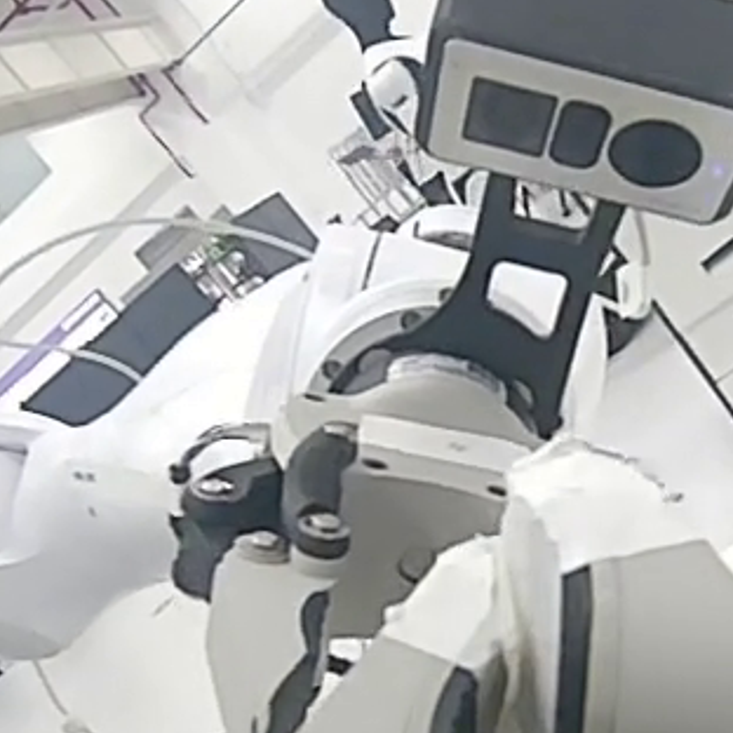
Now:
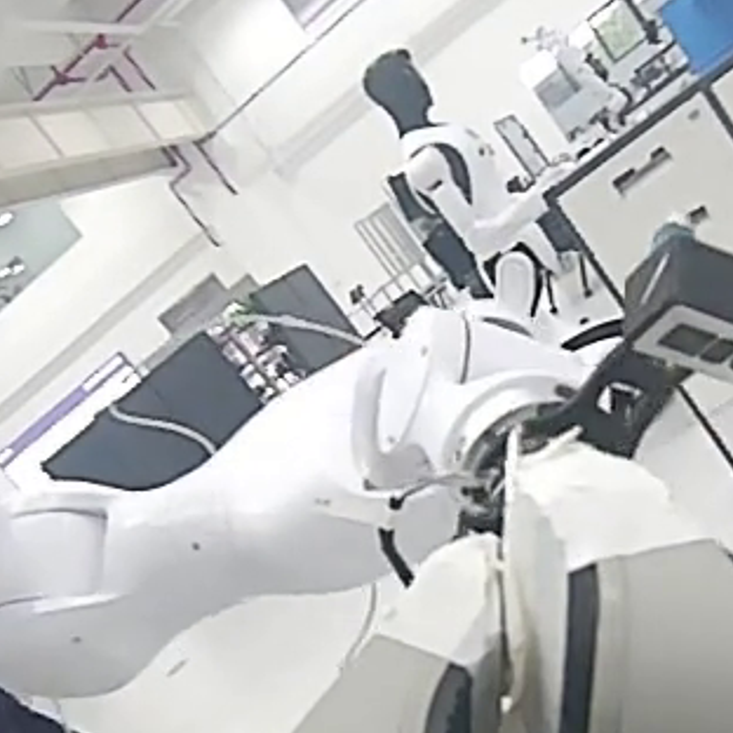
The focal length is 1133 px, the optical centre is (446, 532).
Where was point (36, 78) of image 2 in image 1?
out of view
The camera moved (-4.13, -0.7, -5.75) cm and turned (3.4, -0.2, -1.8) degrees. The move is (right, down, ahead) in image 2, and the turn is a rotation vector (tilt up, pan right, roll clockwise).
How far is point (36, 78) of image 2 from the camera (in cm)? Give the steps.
Match in image 1: out of view, so can't triangulate
Estimated depth ≈ 665.9 cm
